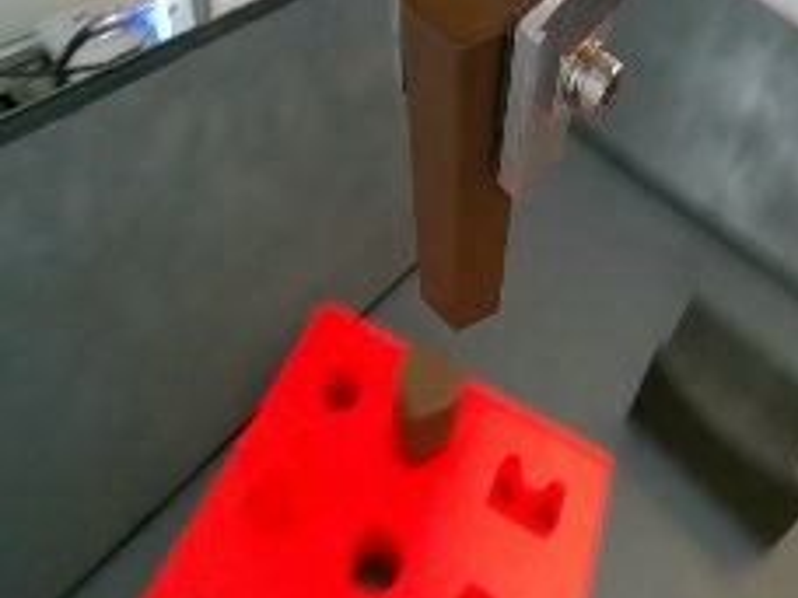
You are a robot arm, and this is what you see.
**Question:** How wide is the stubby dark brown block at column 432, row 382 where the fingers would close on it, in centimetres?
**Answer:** about 3.4 cm

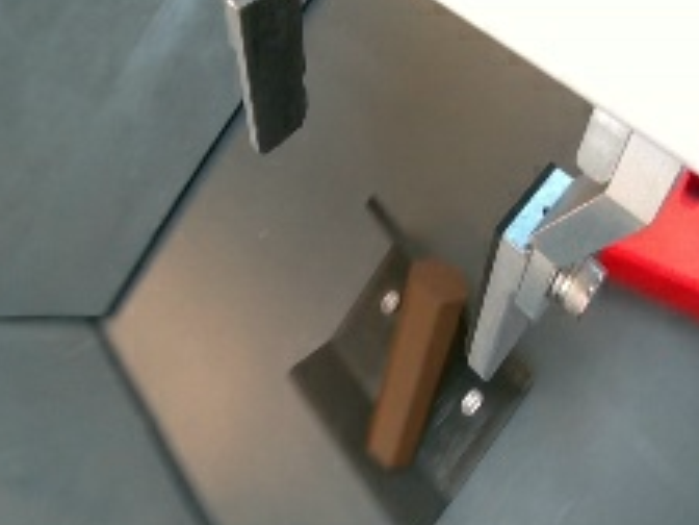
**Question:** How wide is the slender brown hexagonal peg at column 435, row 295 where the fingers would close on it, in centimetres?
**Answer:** about 3.2 cm

